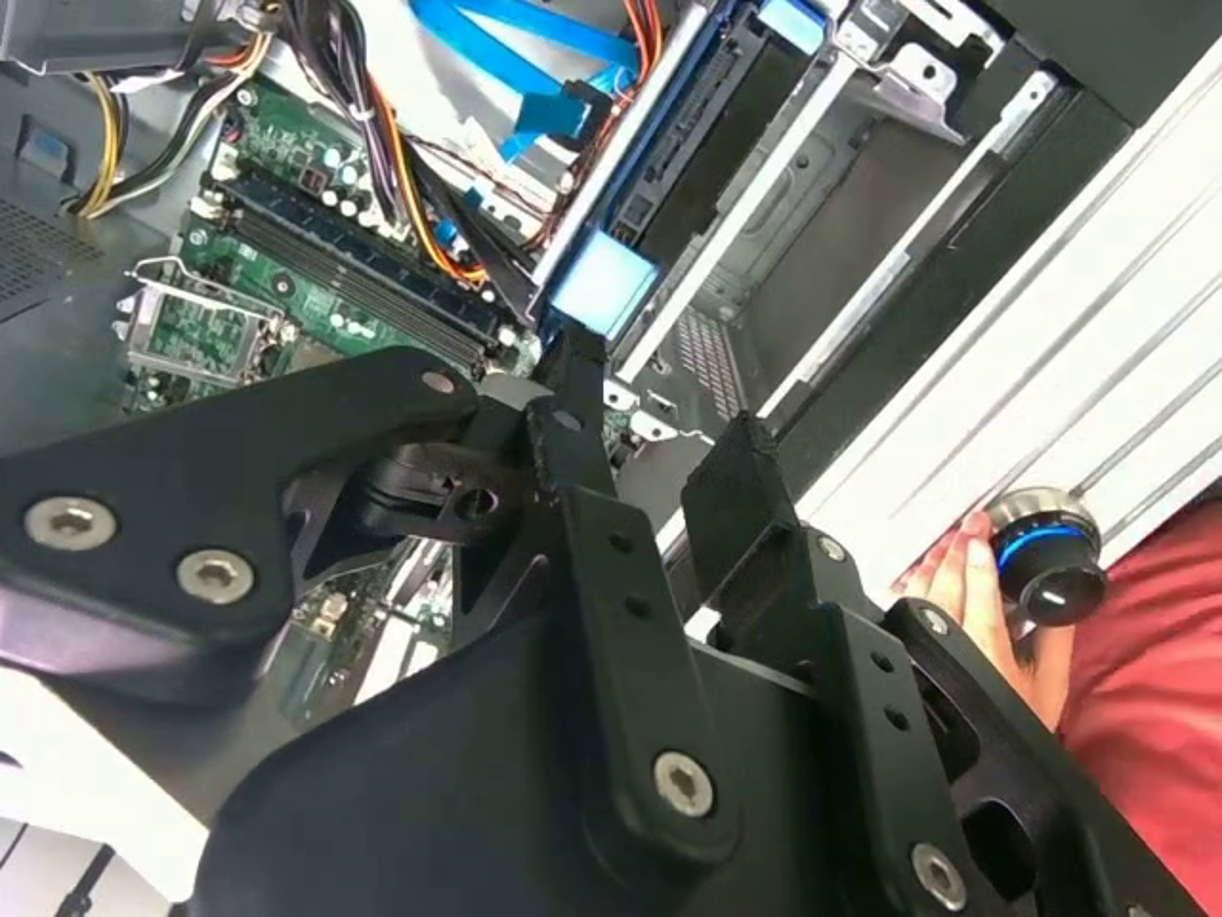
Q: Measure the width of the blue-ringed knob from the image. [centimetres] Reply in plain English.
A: It measures about 5.9 cm.
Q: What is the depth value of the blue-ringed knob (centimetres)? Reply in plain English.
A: That's 41.0 cm.
